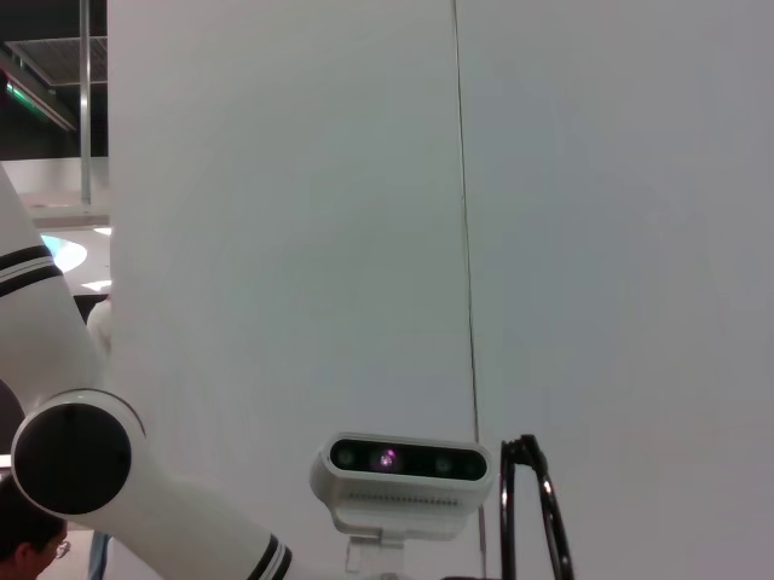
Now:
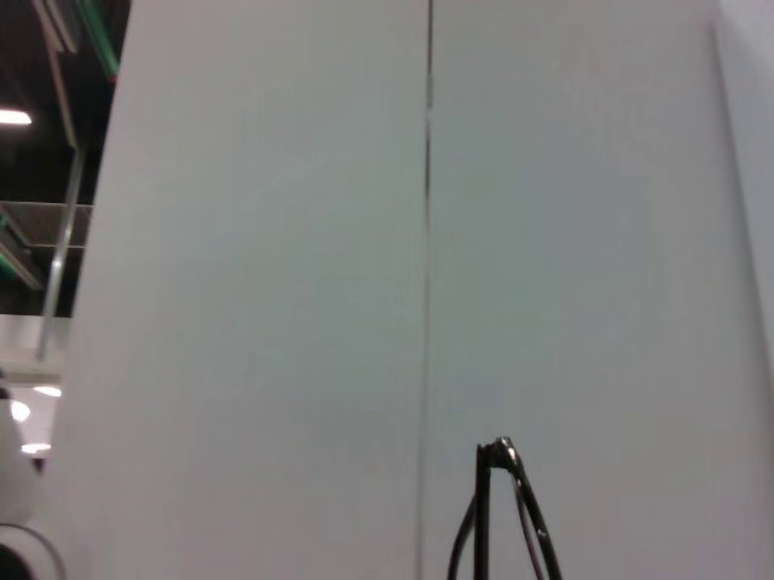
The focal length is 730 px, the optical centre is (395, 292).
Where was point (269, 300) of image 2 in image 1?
[298, 135]
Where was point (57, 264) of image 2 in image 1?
[84, 102]
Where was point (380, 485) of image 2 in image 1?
[426, 309]
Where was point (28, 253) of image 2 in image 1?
[53, 93]
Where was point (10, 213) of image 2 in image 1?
[26, 53]
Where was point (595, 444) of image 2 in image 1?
[639, 253]
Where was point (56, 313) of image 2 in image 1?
[92, 153]
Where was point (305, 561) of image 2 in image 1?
[362, 382]
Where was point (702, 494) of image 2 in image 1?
[747, 293]
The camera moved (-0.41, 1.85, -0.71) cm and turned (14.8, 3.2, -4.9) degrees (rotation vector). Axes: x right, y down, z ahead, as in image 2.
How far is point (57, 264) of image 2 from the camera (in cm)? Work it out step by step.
Match in image 1: (84, 102)
Lens distortion: small
With the camera's turn undone = (84, 102) rotated by (-14.8, -3.2, 4.9) degrees = (57, 265)
Disparity in y = 265 - 264 = 1 px, too small to triangulate
Depth ≈ 374.7 cm
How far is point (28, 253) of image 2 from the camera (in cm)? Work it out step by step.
Match in image 1: (53, 93)
Lens distortion: small
With the camera's turn undone = (53, 93) rotated by (-14.8, -3.2, 4.9) degrees = (27, 254)
Disparity in x = 27 - 28 = -1 px, too small to triangulate
Depth ≈ 400.7 cm
